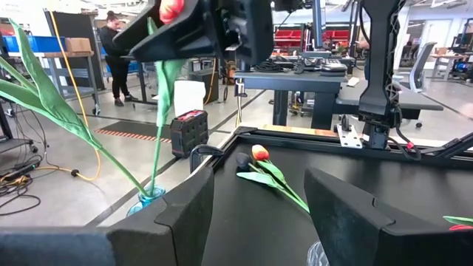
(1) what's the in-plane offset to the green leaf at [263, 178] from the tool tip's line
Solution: Right 1.5 inches, down 7.3 inches.
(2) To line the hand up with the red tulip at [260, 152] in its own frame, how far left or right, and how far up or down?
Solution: Right 1.5 inches, down 6.7 inches.
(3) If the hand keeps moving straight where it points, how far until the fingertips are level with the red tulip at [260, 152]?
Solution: 16.1 inches.
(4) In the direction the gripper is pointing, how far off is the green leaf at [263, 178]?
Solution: 12.5 inches.
